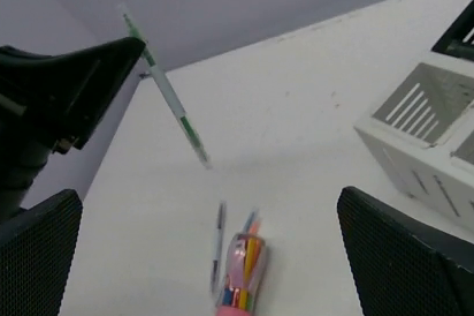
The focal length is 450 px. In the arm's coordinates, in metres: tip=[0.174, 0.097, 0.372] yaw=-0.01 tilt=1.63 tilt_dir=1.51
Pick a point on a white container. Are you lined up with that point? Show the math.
White container: pixel (471, 137)
Spot straight below the gripper: below the image
Gap right in the image ~ 0.082 m
Gap up in the image ~ 0.165 m
Image right, in the arm's axes = (cos(yaw), sin(yaw)) = (cos(-0.01), sin(-0.01)) = (1.000, -0.010)
Image up, in the arm's axes = (-sin(yaw), cos(yaw)) = (0.010, 1.000)
Move = gap right * image right + gap up * image up = 0.082 * (1.000, -0.010) + 0.165 * (0.010, 1.000) = (0.084, 0.164) m
Target = tip + move = (0.174, 0.097) + (0.084, 0.164) = (0.258, 0.261) m
Length of the move = sqrt(0.084**2 + 0.164**2) = 0.184 m
Lined up (within 0.02 m)? 0.184 >= 0.02, so no
